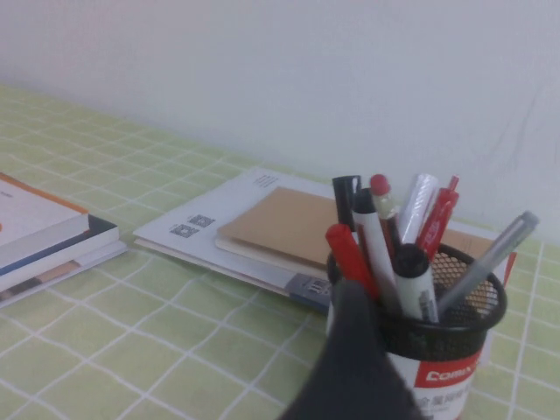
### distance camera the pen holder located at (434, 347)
0.251 metres.

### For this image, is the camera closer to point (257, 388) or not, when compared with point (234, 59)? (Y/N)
Y.

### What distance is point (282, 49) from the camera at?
0.634 metres.

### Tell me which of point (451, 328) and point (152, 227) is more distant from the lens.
Point (152, 227).

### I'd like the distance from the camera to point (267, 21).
0.630 metres.

